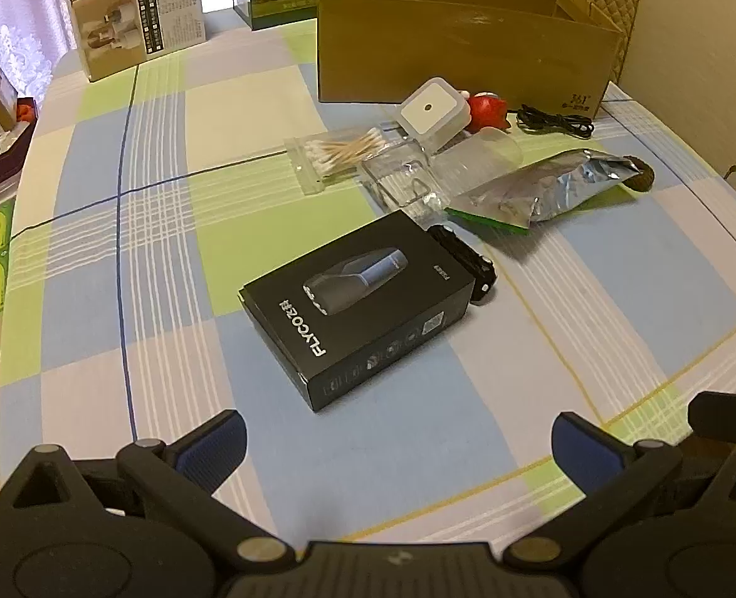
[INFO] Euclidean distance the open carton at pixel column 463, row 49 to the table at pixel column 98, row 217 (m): 0.40
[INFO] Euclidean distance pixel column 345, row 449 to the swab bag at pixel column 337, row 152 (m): 0.27
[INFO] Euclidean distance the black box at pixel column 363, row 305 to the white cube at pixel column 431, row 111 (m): 0.25
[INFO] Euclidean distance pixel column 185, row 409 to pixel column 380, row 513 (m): 0.14
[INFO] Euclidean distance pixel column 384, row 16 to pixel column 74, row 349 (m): 0.41
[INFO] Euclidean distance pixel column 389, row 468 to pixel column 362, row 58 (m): 0.39
